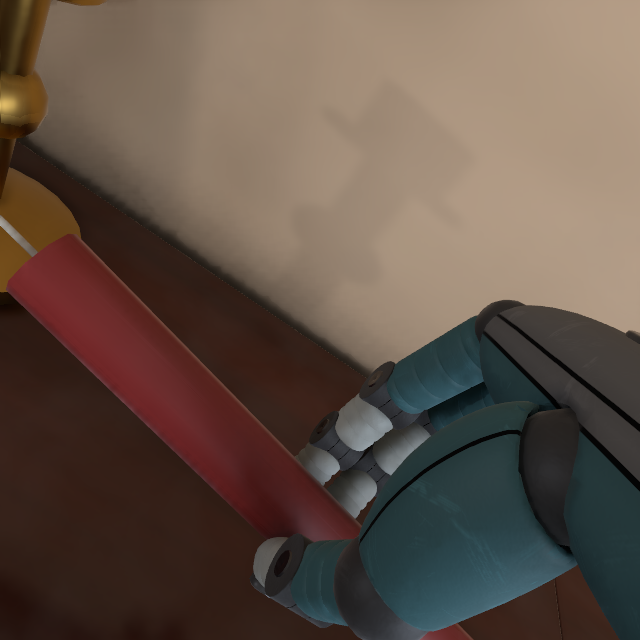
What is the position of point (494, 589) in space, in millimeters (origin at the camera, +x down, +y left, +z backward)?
(38, -24, -76)

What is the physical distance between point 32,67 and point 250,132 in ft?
0.35

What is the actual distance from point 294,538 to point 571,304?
226mm

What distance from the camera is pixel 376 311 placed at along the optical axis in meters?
0.32

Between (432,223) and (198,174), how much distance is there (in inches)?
5.15

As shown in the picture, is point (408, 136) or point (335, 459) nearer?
point (335, 459)

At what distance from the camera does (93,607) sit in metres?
0.17

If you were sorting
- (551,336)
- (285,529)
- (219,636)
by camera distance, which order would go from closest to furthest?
(551,336)
(285,529)
(219,636)

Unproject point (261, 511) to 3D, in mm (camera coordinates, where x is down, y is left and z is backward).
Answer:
(47, 14, -134)

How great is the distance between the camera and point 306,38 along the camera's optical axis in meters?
0.25

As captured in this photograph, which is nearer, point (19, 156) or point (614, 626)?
point (614, 626)

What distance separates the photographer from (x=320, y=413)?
290 millimetres

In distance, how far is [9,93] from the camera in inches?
7.65

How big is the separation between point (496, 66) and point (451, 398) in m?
0.17

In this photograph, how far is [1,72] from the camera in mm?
192

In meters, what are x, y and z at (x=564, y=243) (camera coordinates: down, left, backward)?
(-0.038, -0.123, -0.273)

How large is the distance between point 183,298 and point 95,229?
0.06 metres

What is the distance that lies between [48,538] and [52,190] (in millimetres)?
187

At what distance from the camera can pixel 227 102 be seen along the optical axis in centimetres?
27.6

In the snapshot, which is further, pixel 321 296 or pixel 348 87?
pixel 321 296

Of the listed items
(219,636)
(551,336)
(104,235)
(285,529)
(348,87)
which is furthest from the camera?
(104,235)

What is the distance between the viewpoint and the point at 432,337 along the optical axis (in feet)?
1.05

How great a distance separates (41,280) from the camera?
0.388 feet
